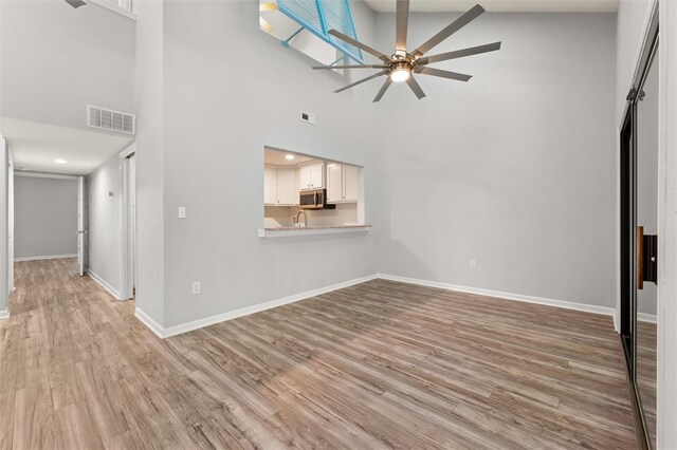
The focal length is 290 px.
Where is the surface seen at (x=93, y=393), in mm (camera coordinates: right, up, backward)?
(-1643, -1132, -1969)

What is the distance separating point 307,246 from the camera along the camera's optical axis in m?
4.34

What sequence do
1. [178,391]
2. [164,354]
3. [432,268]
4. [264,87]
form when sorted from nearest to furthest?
[178,391]
[164,354]
[264,87]
[432,268]

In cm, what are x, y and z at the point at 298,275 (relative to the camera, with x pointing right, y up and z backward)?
(-57, -72, -421)

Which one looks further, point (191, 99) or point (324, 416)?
point (191, 99)

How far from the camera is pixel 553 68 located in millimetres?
3900

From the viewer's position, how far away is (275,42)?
388cm

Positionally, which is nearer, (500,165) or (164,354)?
(164,354)

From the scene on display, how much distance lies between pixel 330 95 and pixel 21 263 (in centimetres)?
884

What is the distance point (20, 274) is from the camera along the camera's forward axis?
5.97 m

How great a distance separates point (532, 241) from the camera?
4.09 m

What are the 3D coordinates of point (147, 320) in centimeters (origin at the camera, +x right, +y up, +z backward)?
(-209, -105, -322)

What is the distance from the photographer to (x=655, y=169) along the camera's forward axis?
1408 mm

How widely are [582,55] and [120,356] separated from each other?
6.07 metres

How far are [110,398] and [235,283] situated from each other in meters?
1.63

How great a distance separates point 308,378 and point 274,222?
5475mm

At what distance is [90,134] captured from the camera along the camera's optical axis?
11.1ft

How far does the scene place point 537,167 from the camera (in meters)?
4.02

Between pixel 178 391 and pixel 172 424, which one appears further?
pixel 178 391

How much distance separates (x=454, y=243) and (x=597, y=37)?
10.3ft

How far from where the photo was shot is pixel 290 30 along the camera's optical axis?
152 inches

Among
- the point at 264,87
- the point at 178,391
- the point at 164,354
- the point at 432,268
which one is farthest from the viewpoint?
the point at 432,268

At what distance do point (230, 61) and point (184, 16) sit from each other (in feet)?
1.84
